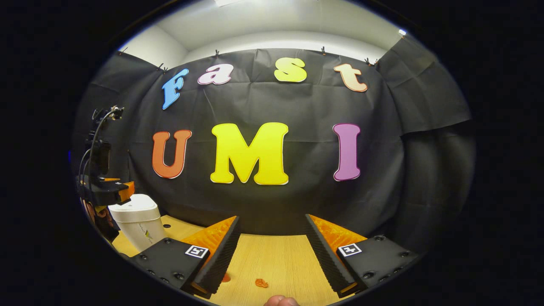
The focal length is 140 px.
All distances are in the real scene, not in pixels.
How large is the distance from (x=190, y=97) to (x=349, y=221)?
1209mm

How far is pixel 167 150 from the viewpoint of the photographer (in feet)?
1.932

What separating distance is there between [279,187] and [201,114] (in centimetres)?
56.6

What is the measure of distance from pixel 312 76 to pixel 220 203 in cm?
92.7

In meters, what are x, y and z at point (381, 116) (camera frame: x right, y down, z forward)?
(0.648, -0.274, 0.575)

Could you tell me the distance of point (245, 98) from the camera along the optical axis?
0.615 meters

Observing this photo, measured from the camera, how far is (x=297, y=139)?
0.570m

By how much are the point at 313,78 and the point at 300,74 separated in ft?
0.265

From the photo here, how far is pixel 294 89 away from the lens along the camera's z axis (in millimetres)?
617

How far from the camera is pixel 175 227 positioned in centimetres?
52.8

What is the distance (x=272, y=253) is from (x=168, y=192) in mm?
653

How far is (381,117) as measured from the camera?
0.574 m

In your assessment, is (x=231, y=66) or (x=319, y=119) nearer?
(x=319, y=119)

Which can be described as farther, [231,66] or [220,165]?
[231,66]

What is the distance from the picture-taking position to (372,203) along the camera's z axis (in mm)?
552

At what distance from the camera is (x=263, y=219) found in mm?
592

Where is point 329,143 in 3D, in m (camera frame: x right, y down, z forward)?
(0.249, -0.067, 0.560)

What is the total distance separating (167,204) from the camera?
0.585m

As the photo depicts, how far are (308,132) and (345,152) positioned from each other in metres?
0.202

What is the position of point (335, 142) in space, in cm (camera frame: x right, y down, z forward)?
(27.9, -7.5, 55.9)
